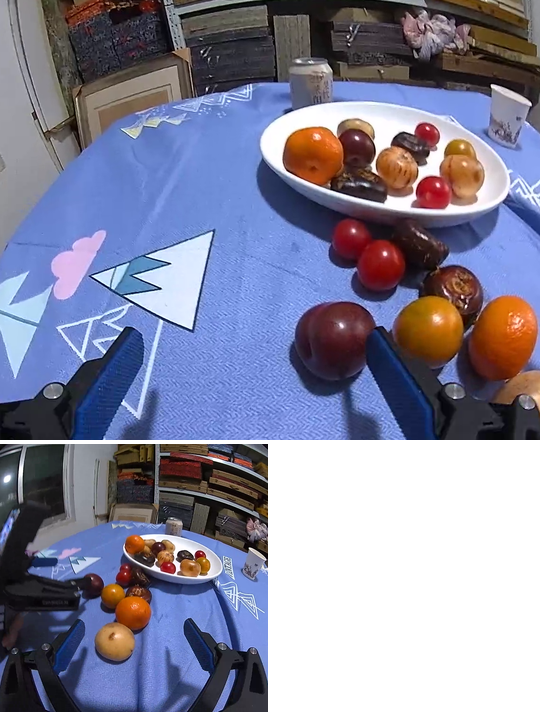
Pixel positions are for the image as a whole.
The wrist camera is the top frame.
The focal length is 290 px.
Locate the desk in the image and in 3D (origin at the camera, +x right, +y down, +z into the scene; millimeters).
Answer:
[210,186], at (-60, -35, 291)

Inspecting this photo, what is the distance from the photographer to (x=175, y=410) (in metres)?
0.123

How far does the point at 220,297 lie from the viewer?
181 mm

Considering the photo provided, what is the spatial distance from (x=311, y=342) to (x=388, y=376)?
4.2 cm

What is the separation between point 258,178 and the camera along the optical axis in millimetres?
294

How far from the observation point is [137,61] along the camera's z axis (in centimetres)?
122.0

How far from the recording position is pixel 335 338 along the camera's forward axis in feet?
0.382

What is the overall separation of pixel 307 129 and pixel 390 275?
0.403 ft

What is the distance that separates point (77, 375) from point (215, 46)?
141.1 cm

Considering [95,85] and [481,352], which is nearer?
[481,352]

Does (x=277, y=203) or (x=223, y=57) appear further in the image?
(x=223, y=57)

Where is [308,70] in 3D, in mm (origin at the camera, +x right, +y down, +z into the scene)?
(56, -211, 371)

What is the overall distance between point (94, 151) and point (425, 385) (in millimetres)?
533

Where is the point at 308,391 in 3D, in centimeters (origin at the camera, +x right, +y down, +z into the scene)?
(2.1, 8.5, 12.8)

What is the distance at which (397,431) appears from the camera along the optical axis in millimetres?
103

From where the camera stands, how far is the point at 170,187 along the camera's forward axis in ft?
0.992

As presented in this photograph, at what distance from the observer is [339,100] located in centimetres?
46.8

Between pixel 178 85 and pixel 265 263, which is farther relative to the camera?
pixel 178 85
